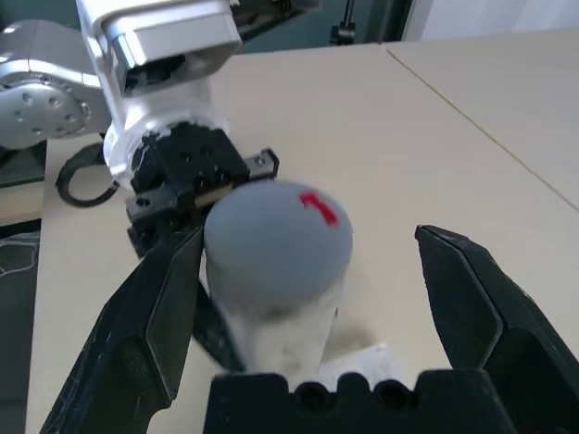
Compute the depth of the spot at (159, 386) in camera coordinates. Use millimeters.
Answer: 84mm
Compute the depth of the spot at (539, 371) in camera coordinates. Use millimeters.
Answer: 73mm
Compute the depth of the spot at (441, 24) in camera coordinates. Use millimeters.
Answer: 1422mm
Compute the depth of the spot at (534, 195) in camera coordinates. Use millimeters.
Answer: 473mm
Compute the depth of the spot at (466, 376) in camera coordinates. Use millimeters.
Answer: 64mm
Compute the depth of the spot at (567, 365) in camera coordinates. Use millimeters.
Answer: 70mm
What is the true 3D distance from the spot at (404, 230) to the spot at (159, 386) (millimeters)?
Answer: 367mm
